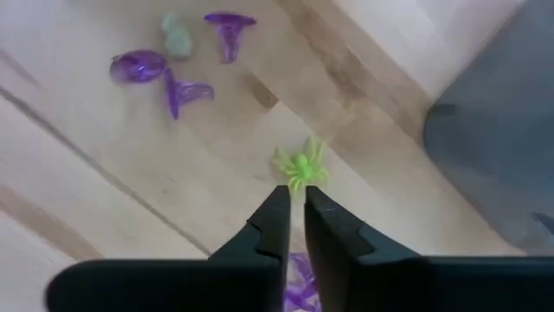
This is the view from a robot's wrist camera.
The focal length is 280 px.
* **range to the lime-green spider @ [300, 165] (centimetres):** 15
